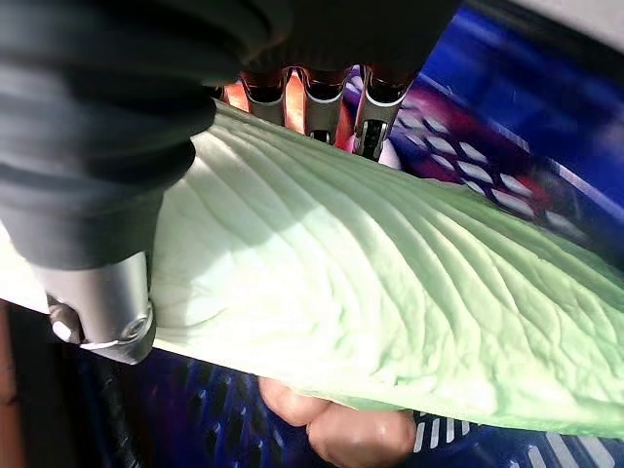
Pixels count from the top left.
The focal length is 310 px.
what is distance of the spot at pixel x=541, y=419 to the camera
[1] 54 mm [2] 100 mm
2
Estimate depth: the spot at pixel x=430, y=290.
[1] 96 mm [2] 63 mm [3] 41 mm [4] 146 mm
1
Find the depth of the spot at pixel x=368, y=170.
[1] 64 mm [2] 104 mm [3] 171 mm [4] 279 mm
2
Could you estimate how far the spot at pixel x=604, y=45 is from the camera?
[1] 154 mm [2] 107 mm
2
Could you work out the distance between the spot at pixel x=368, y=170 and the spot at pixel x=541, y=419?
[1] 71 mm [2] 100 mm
2
